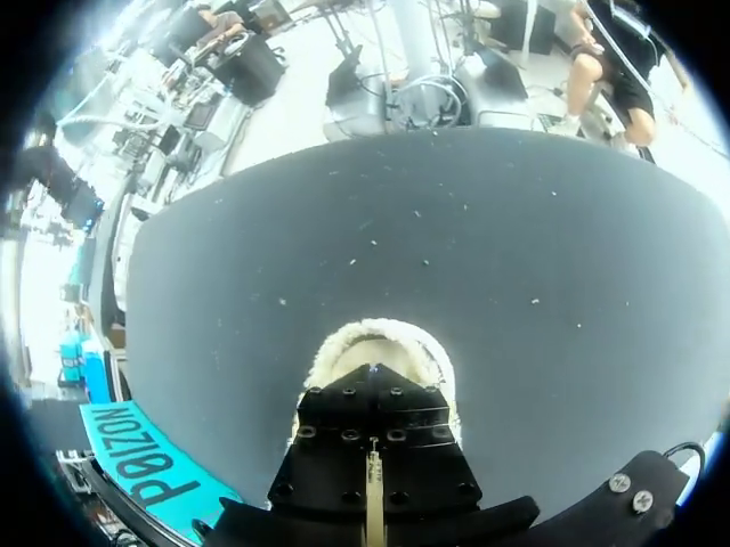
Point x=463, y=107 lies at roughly 681 mm from the camera.
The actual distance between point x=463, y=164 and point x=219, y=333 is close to 248 mm.
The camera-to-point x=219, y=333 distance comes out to 189 mm.
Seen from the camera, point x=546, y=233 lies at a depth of 125 mm.
